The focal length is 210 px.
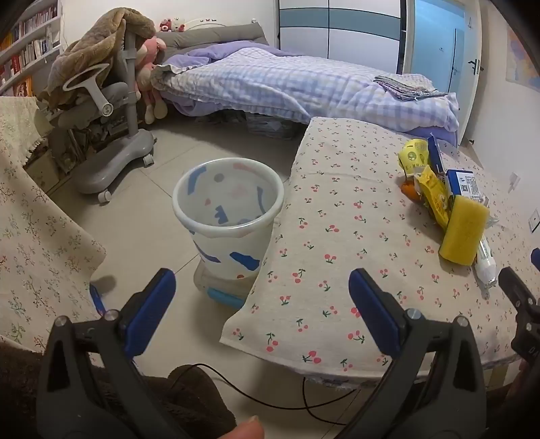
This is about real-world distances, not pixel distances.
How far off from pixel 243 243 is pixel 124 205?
0.745 m

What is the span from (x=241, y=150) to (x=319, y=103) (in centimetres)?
51.1

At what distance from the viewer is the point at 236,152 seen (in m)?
1.020

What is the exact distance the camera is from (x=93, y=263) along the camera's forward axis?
1.411ft

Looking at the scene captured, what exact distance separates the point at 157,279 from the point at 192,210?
1.057 feet

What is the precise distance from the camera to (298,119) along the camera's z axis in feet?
2.383

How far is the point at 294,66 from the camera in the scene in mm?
701

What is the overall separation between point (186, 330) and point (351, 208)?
473mm

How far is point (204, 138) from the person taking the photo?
1.162 meters

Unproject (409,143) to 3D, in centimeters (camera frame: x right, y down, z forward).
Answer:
(26.2, -12.4, 28.5)

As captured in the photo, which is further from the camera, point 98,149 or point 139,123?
point 139,123

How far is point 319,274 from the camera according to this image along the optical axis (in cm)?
21.2

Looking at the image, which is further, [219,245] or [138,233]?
[138,233]

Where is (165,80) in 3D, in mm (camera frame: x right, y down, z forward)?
(-643, -884, 1079)

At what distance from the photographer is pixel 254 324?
7.28 inches

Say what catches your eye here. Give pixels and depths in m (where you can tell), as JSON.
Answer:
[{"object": "black cable", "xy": [271, 406]}, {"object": "grey wheeled chair", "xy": [101, 111], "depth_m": 0.615}, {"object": "sponge", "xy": [464, 230]}, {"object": "white bin", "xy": [228, 216], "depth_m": 0.494}]

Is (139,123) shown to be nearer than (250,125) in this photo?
No

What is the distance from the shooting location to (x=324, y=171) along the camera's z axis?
352 millimetres
